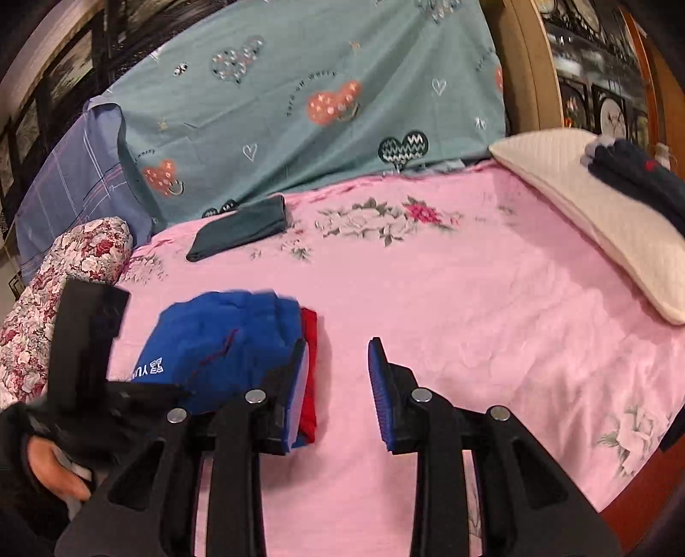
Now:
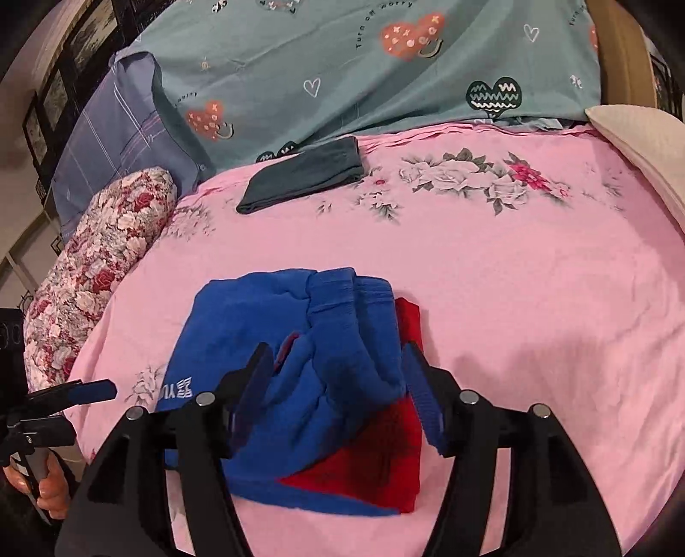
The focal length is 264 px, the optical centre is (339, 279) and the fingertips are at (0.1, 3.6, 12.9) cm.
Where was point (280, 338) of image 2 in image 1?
[226, 332]
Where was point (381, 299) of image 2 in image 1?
[291, 308]
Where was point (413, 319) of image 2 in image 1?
[311, 321]
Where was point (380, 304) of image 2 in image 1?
[291, 311]
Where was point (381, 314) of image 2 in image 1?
[291, 318]
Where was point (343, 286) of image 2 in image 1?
[267, 301]
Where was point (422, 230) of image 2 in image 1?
[326, 264]
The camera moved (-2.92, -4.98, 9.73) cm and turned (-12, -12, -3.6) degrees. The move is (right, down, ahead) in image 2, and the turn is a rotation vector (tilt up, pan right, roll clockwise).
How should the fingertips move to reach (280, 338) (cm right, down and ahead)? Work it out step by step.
Same point in image 1: (226, 332)
Lens distortion: small
Corrected for the turn = (226, 332) rotated by (12, 12, 3.6) degrees = (287, 269)
Parallax in y = 269 − 338 = -69 px
Pixels from centre = 269 − 279 = -10 px
Depth = (focal length × move down − pixels from centre × move ahead) ÷ parallax = (264 × (-4.98) − (-10) × 9.73) ÷ (-69) = (-1314.72 − (-97.3)) ÷ (-69) = -1217.42 ÷ (-69) = 17.6 cm
Right of the camera = (x − centre x) × depth ÷ focal length = (280 − 339) × 17.6 ÷ 264 = -3.9 cm
Down from the camera = (y − centre y) × depth ÷ focal length = (338 − 279) × 17.6 ÷ 264 = 3.9 cm
Offset = (right, down, depth) − fingertips = (-3.9, 3.9, 17.6) − (0.1, 3.6, 12.9) = (-4.0, 0.3, 4.7) cm
Is that point where the fingertips would close? no
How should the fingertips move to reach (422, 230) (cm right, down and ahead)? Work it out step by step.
Same point in image 1: (326, 264)
Lens distortion: too large to triangulate
Depth ≈ 29.9 cm
Right of the camera ≈ 9.9 cm
Down from the camera ≈ -5.8 cm
Offset = (right, down, depth) − fingertips = (9.9, -5.8, 29.9) − (0.1, 3.6, 12.9) = (9.8, -9.4, 17.0) cm
Is that point where the fingertips would close? no
